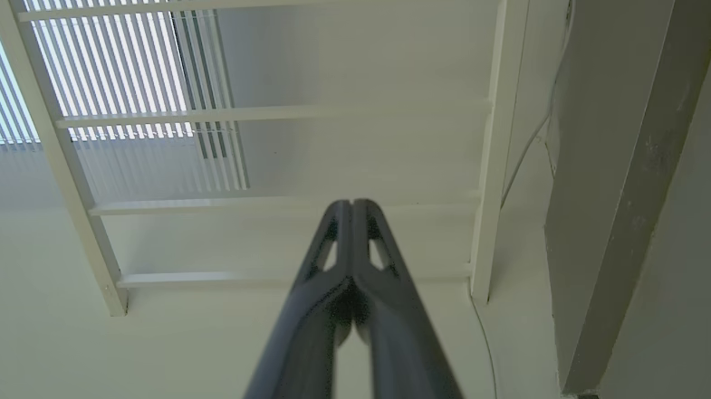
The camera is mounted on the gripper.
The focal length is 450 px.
> If I'm looking through this camera, how far away is the spot at pixel (x=500, y=179)? A rough figure will do.
About 85 cm
> Q: distance between the spot at pixel (x=577, y=51) and the spot at pixel (x=177, y=397)? A rough figure will do.
About 109 cm
> How far into the scene is the spot at pixel (x=177, y=397), counting from the camera? A rough figure will do.
About 97 cm
> What is the distance between the spot at pixel (x=705, y=381) and the spot at pixel (x=168, y=301), measured point to point? A rough figure will do.
About 102 cm
> How much farther than the spot at pixel (x=705, y=381) is the spot at pixel (x=56, y=151) from the camera? A rough figure will do.
About 13 cm
> As seen in the photo, which lies farther from the camera: the spot at pixel (x=577, y=51) or the spot at pixel (x=552, y=135)?
The spot at pixel (x=552, y=135)
> What's the camera depth reading for the spot at pixel (x=168, y=301)? A rough figure will do.
About 103 cm
